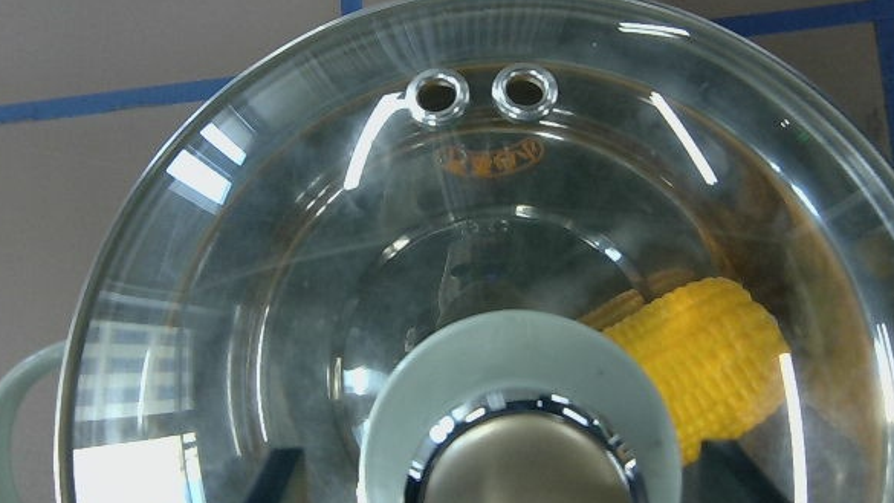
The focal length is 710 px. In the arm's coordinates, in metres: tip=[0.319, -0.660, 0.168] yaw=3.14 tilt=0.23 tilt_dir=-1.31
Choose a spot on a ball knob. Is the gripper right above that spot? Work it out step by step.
Ball knob: pixel (527, 500)
Going straight down, the gripper lands at: (498, 464)
Gap right in the picture ≈ 0.005 m
Gap up in the picture ≈ 0.002 m
Picture right, in the arm's axes = (cos(yaw), sin(yaw)) = (cos(3.14), sin(3.14)) = (-1.000, 0.002)
Picture up, in the arm's axes = (-sin(yaw), cos(yaw)) = (-0.002, -1.000)
Move = gap right * picture right + gap up * picture up = 0.005 * (-1.000, 0.002) + 0.002 * (-0.002, -1.000) = (-0.005, -0.002) m
Target = tip + move = (0.319, -0.660) + (-0.005, -0.002) = (0.314, -0.662) m
Distance to move = sqrt((-0.005)^2 + (-0.002)^2) = 0.005 m
Lined up (within 0.02 m)? 0.005 < 0.02, so yes
